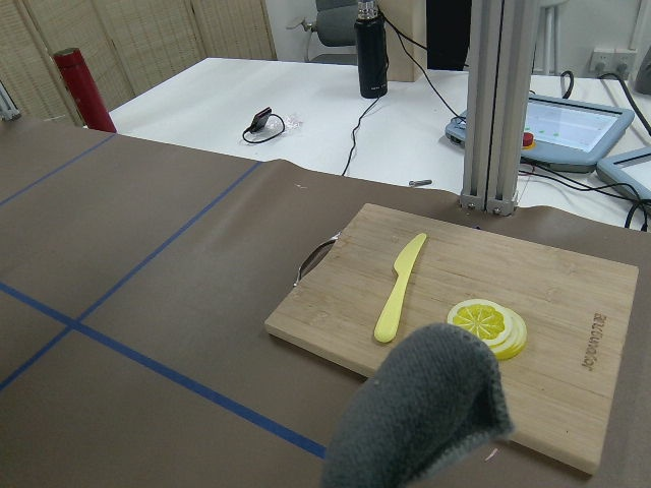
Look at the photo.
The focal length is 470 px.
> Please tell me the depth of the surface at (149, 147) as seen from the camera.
It's 36.8 in away.
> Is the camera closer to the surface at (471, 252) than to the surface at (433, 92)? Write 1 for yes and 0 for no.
1
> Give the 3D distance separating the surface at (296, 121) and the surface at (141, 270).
~25.7 in
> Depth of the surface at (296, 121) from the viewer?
Approximately 46.1 in.
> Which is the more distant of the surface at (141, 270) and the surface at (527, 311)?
It would be the surface at (141, 270).
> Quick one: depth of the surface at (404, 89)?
Around 48.0 in.
